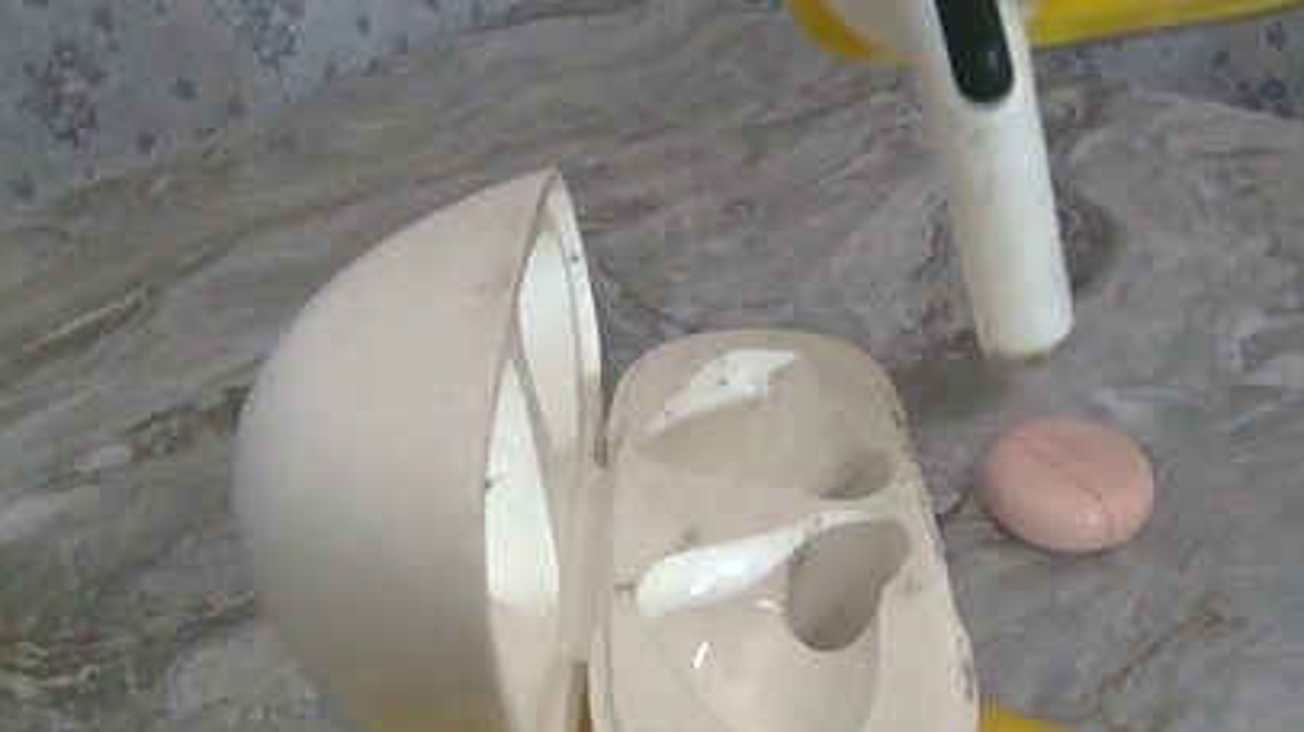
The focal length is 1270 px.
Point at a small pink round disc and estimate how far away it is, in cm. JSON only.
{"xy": [1067, 483], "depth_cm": 36.4}
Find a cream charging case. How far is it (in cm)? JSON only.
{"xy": [711, 573], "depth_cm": 7.2}
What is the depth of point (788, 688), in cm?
6.8
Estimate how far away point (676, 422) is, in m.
0.081
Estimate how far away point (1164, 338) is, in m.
0.463
